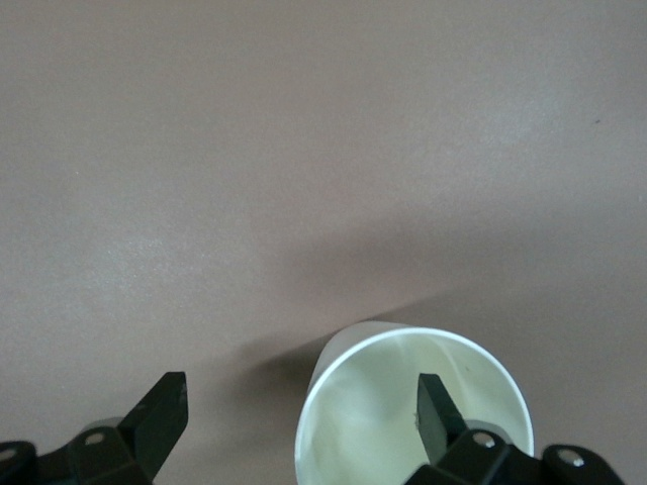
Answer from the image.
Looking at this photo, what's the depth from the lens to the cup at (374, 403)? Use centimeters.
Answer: 20.5 centimeters.
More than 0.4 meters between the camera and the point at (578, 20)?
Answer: No.
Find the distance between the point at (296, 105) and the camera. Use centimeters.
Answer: 20.9 centimeters.
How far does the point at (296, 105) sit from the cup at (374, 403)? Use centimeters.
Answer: 16.3 centimeters.
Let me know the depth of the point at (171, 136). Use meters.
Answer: 0.204 meters.
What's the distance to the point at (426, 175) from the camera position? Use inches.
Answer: 8.3 inches.
